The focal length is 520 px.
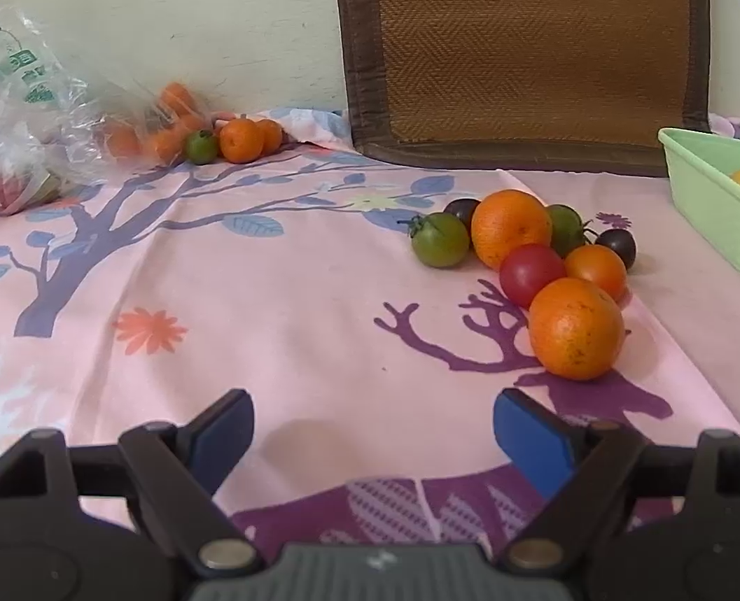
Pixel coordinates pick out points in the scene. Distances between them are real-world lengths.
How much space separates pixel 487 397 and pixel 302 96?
37.8 centimetres

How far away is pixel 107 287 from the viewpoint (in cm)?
23.2

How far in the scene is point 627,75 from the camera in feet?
1.44

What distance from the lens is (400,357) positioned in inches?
7.91

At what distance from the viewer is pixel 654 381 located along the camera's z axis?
18.5 cm

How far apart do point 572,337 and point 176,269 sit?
0.19 meters

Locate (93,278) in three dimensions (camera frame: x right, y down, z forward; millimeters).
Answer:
(-141, -10, 240)

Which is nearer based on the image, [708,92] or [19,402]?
[19,402]

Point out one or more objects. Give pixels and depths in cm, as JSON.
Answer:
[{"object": "red tomato", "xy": [531, 273], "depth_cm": 21.6}, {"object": "pink printed cloth", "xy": [243, 299], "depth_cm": 22.9}, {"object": "larger orange", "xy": [510, 228], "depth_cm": 23.5}]

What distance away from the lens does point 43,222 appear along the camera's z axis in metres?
0.30

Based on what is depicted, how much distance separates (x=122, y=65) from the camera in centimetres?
42.8

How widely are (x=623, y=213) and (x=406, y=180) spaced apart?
156 mm

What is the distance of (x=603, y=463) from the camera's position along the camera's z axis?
0.272 feet

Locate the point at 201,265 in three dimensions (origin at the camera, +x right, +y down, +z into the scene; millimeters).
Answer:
(-85, -17, 254)

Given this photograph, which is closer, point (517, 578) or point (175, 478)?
point (517, 578)

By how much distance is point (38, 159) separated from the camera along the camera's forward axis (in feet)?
1.07

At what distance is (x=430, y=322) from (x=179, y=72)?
0.38m

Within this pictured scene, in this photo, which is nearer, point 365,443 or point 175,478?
point 175,478
